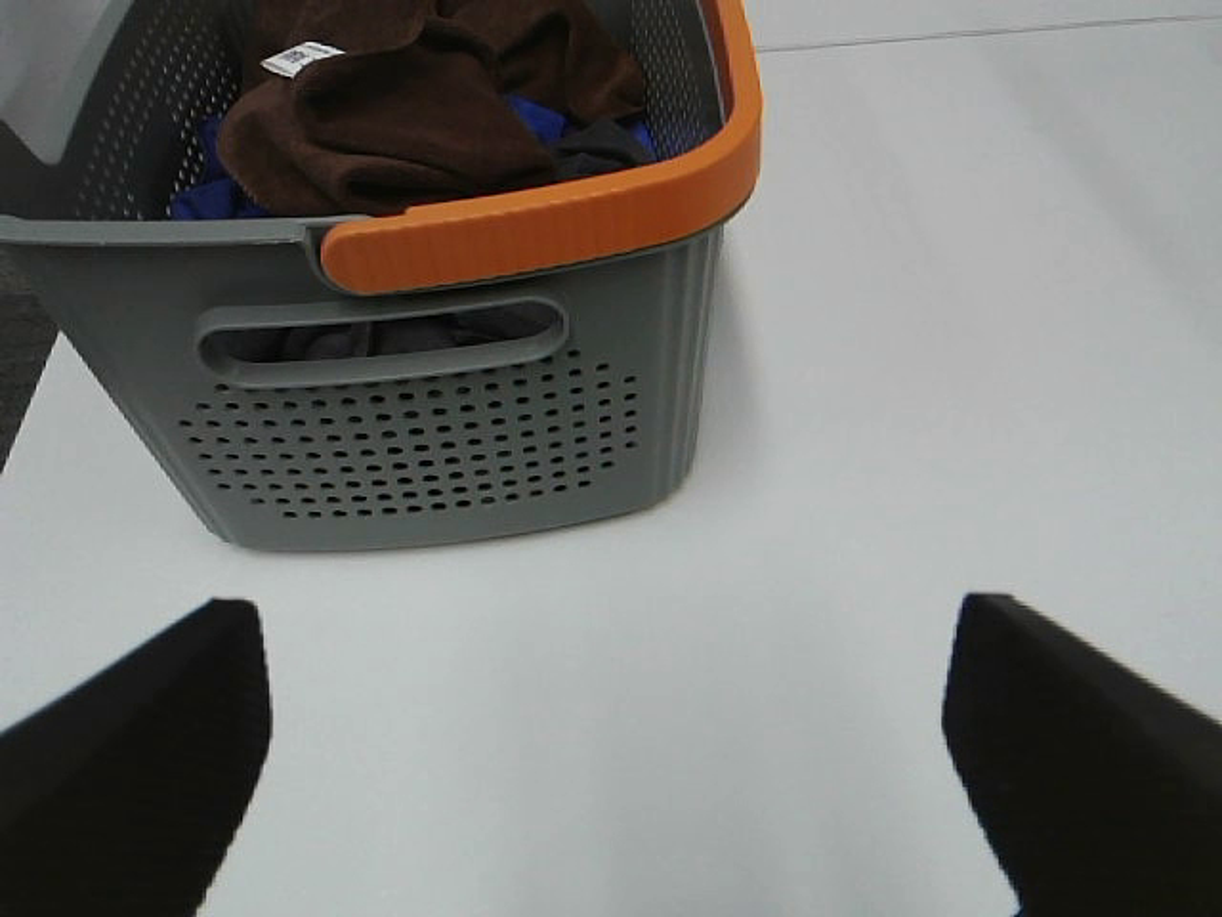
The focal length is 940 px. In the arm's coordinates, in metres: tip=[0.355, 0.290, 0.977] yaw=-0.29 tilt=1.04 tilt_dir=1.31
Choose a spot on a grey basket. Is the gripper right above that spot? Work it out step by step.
Grey basket: pixel (558, 428)
Going straight down, the gripper lands: below the image
Gap right in the image ~ -0.024 m
Gap up in the image ~ 0.175 m
Image right, in the arm's axes = (cos(yaw), sin(yaw)) = (cos(-0.29), sin(-0.29)) = (0.958, -0.286)
Image up, in the arm's axes = (-sin(yaw), cos(yaw)) = (0.286, 0.958)
Move = gap right * image right + gap up * image up = -0.024 * (0.958, -0.286) + 0.175 * (0.286, 0.958) = (0.027, 0.175) m
Goal = tip + move = (0.355, 0.290) + (0.027, 0.175) = (0.382, 0.465) m
Length of the move = sqrt(0.027**2 + 0.175**2) = 0.177 m
Lined up (within 0.02 m)? 0.177 >= 0.02, so no
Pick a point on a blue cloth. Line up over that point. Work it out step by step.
Blue cloth: pixel (218, 199)
Going straight down, the gripper lands: below the image
Gap right in the image ~ -0.188 m
Gap up in the image ~ 0.309 m
Image right, in the arm's axes = (cos(yaw), sin(yaw)) = (cos(-0.29), sin(-0.29)) = (0.958, -0.286)
Image up, in the arm's axes = (-sin(yaw), cos(yaw)) = (0.286, 0.958)
Move = gap right * image right + gap up * image up = -0.188 * (0.958, -0.286) + 0.309 * (0.286, 0.958) = (-0.092, 0.350) m
Goal = tip + move = (0.355, 0.290) + (-0.092, 0.350) = (0.263, 0.640) m
Length of the move = sqrt((-0.092)**2 + 0.350**2) = 0.362 m
Lined up before the move (within 0.02 m)? 0.362 >= 0.02, so no
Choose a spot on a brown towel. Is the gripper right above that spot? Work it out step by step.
Brown towel: pixel (388, 125)
Going straight down, the gripper lands: below the image
Gap right in the image ~ -0.098 m
Gap up in the image ~ 0.305 m
Image right, in the arm's axes = (cos(yaw), sin(yaw)) = (cos(-0.29), sin(-0.29)) = (0.958, -0.286)
Image up, in the arm's axes = (-sin(yaw), cos(yaw)) = (0.286, 0.958)
Move = gap right * image right + gap up * image up = -0.098 * (0.958, -0.286) + 0.305 * (0.286, 0.958) = (-0.007, 0.320) m
Goal = tip + move = (0.355, 0.290) + (-0.007, 0.320) = (0.348, 0.610) m
Length of the move = sqrt((-0.007)**2 + 0.320**2) = 0.320 m
Lined up (within 0.02 m)? 0.320 >= 0.02, so no
